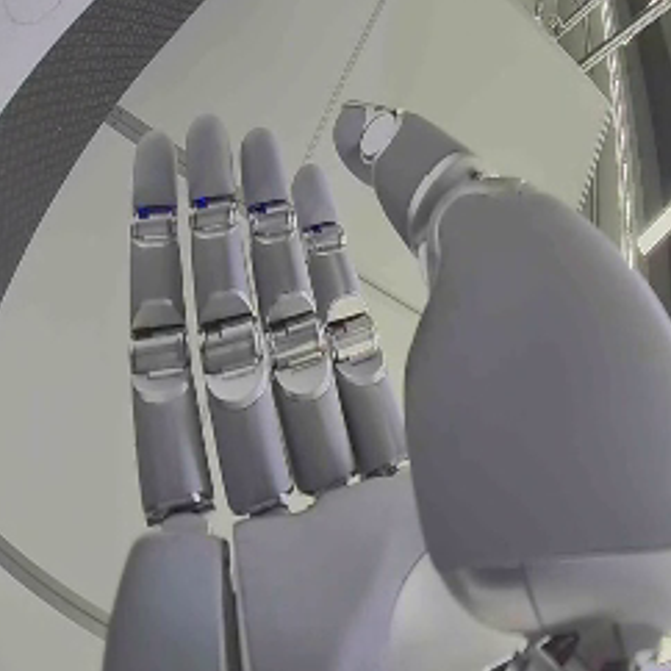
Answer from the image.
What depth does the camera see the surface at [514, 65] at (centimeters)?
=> 106.4
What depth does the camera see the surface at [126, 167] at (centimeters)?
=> 89.1
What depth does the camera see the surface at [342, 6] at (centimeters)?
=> 104.0
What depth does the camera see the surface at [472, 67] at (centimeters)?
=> 108.0
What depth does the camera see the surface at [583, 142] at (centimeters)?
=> 110.9
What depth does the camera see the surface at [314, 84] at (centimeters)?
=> 108.5
